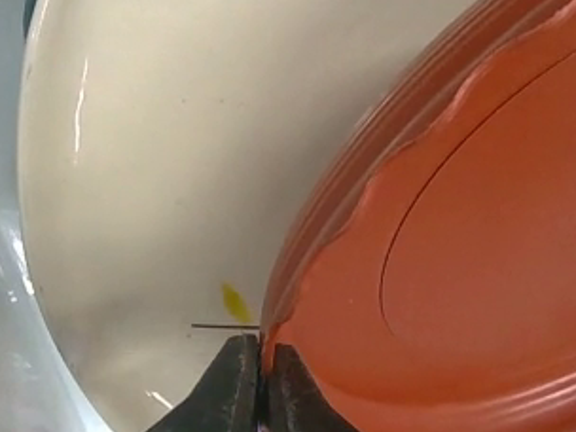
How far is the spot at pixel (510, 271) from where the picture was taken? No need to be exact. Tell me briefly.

The z-distance from the camera to the spot at pixel (510, 271) is 0.17 metres.

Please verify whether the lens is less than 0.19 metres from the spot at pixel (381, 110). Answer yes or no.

yes

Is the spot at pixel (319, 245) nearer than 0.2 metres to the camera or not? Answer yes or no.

yes

